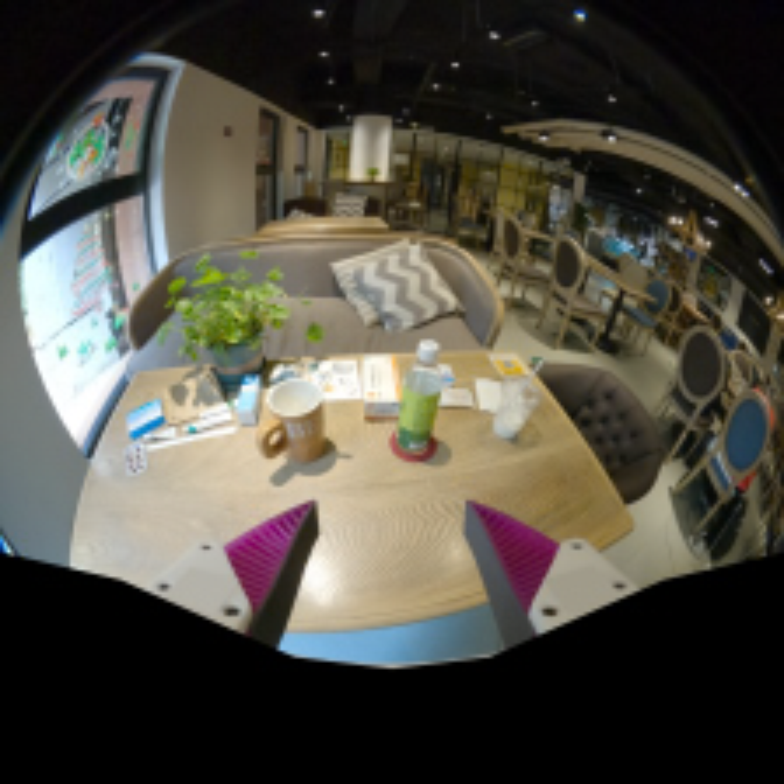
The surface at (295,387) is 11.8 centimeters above the table.
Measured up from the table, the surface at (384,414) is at 1.8 centimeters.
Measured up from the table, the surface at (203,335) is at 15.7 centimeters.
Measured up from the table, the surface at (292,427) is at 10.1 centimeters.
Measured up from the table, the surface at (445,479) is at 0.0 centimeters.
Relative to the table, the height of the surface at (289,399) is 10.1 centimeters.
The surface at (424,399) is 14.2 centimeters above the table.
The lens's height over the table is 44.7 centimeters.
